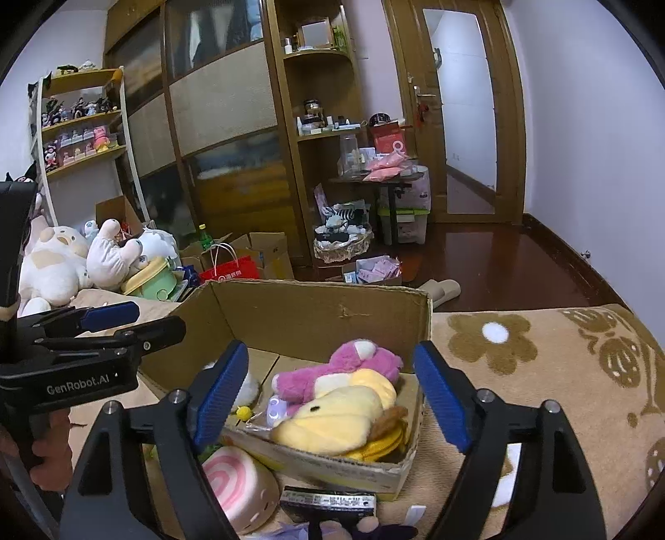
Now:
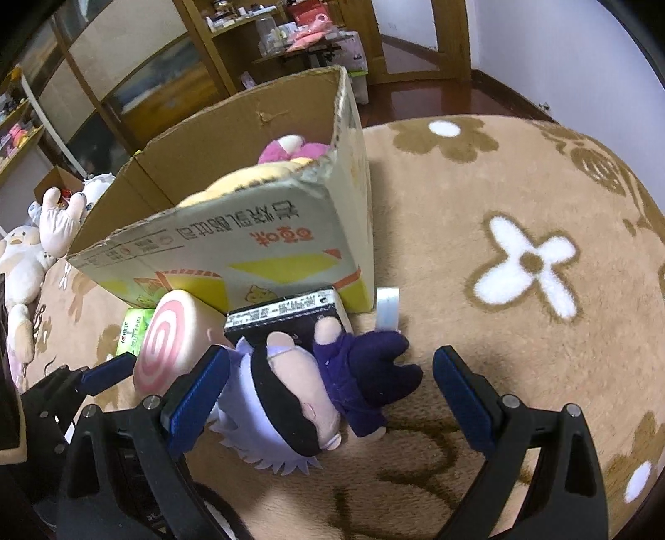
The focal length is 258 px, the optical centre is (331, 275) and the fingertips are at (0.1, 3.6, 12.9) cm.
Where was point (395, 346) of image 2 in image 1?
[409, 534]
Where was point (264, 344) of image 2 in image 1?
[317, 525]
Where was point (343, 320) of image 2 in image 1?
[374, 515]
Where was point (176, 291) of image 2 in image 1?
[237, 450]
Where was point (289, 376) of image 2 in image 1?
out of view
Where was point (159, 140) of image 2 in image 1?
[239, 283]
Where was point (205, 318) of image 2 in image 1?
[261, 481]
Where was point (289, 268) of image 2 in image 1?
[349, 481]
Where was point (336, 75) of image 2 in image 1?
[422, 299]
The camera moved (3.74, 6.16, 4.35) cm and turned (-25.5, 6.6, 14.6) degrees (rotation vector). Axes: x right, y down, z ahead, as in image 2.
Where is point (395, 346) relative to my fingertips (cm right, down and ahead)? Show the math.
In image 1: (409, 534)
Lens distortion: too large to triangulate
Depth ≈ 12.0 cm
Right of the camera ≈ 3.2 cm
Down from the camera ≈ 3.4 cm
Offset = (right, down, depth) - fingertips = (3.2, 3.4, 12.0) - (0.1, 3.6, 12.9) = (3.1, -0.2, -0.9) cm
Between the fingers? maybe
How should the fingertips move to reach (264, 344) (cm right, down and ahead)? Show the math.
In image 1: (317, 525)
Lens distortion: too large to triangulate
Depth ≈ 11.9 cm
Right of the camera ≈ -3.3 cm
Down from the camera ≈ 3.4 cm
Offset = (right, down, depth) - fingertips = (-3.3, 3.4, 11.9) - (0.1, 3.6, 12.9) = (-3.4, -0.2, -1.0) cm
Between the fingers? maybe
